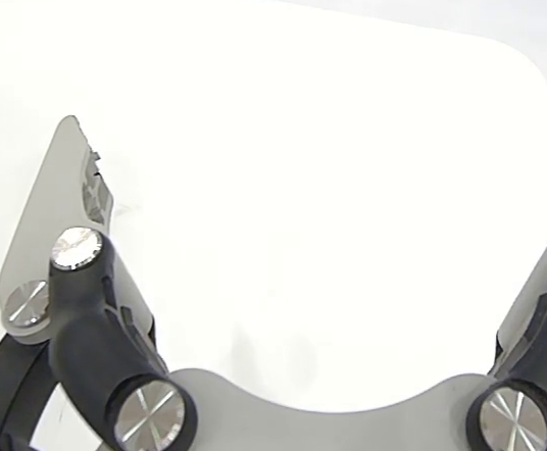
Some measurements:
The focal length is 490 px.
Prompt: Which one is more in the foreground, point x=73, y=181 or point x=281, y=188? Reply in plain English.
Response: Between point x=73, y=181 and point x=281, y=188, the one closer to the camera is point x=73, y=181.

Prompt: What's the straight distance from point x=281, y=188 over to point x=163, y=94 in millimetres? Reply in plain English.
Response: A straight line from point x=281, y=188 to point x=163, y=94 would be 113 mm long.

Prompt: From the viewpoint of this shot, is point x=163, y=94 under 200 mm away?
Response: No

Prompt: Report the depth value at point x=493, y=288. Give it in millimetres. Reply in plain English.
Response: The distance between the lens and point x=493, y=288 is 290 mm.

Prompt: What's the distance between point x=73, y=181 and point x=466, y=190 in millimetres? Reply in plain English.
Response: The real-world distance between point x=73, y=181 and point x=466, y=190 is approximately 271 mm.

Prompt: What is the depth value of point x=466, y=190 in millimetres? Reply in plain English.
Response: The distance between the lens and point x=466, y=190 is 321 mm.

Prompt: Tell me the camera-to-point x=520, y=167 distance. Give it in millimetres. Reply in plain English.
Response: From the lens, point x=520, y=167 is about 330 mm away.

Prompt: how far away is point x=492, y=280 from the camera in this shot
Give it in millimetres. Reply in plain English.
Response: Point x=492, y=280 is at a depth of 292 mm.

